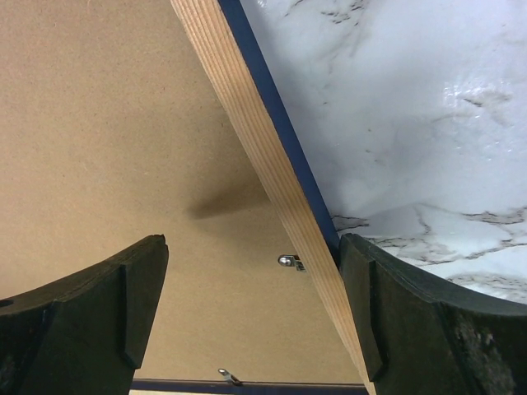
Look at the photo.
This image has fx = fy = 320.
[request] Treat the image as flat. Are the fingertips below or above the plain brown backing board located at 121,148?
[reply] below
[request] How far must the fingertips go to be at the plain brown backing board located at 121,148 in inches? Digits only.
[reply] 3.1
